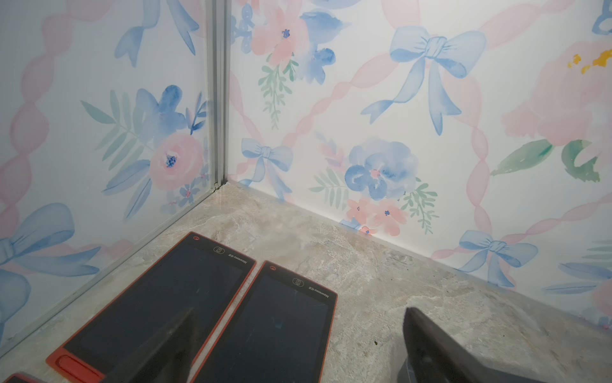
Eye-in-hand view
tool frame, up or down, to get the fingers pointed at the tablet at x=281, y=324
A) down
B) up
A)
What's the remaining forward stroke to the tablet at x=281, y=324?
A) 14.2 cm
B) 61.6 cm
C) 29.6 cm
A)
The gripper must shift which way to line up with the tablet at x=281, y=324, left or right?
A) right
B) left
B)
